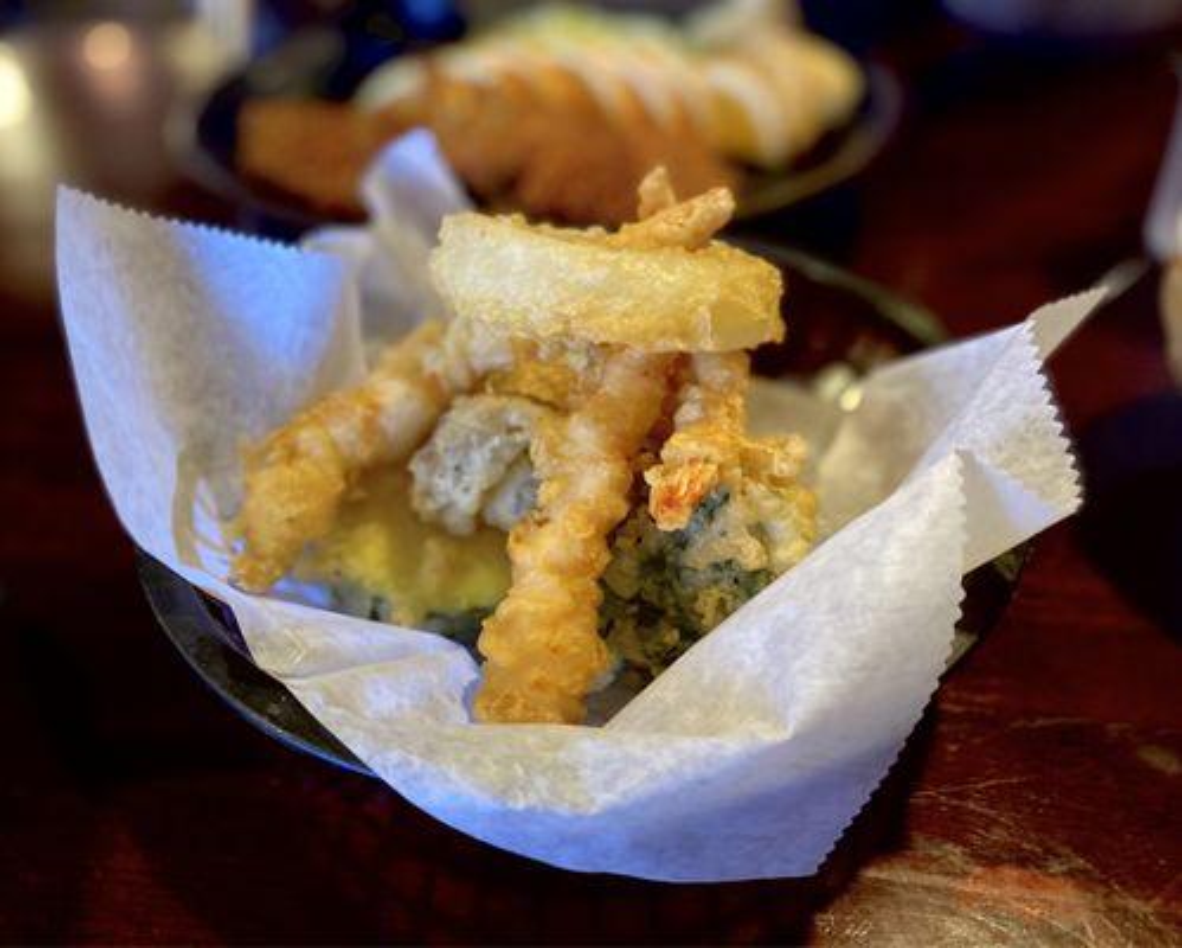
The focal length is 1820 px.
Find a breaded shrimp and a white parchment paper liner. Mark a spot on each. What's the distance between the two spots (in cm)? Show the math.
Breaded shrimp: at (567, 548), depth ≈ 40.1 cm
White parchment paper liner: at (697, 721), depth ≈ 37.5 cm
Gap across the image ≈ 4.4 cm
Depth gap = 40.1 - 37.5 = 2.6 cm
Distance = √(gap across the image² + depth gap²) = √(4.4² + 2.6²) = 5.1 cm
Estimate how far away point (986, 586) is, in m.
0.410
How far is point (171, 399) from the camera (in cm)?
47.0
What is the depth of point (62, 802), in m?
0.435
